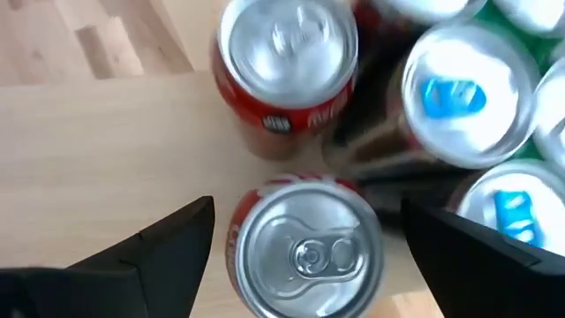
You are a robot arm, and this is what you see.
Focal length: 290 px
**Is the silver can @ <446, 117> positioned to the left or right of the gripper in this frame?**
right

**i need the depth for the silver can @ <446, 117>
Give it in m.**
0.10

